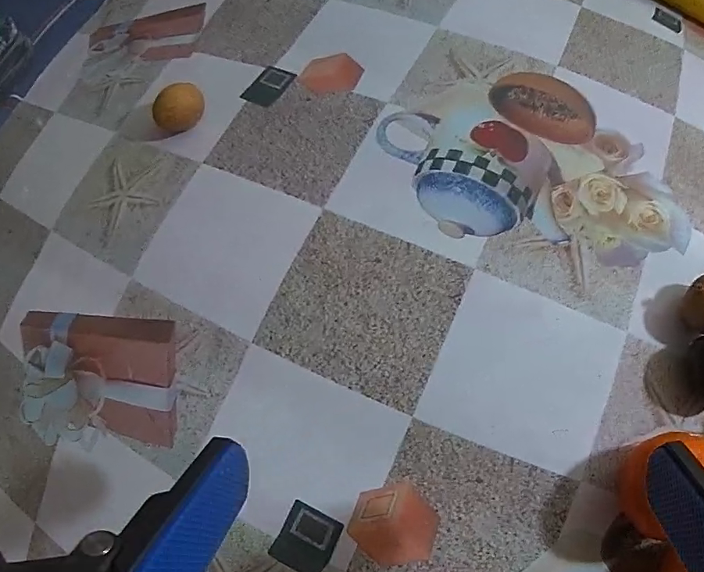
From where this photo was taken, how far away is the spot at pixel 673,357?
~16.1 cm.
Tell me if the spot at pixel 475,248 is nearer to the camera than 10 cm. (Y/N)
N.
What depth would a depth sensor at the camera report for the spot at pixel 592,79?
~20.9 cm.
what is distance of the spot at pixel 328,150 to the camera
~21.0 cm.
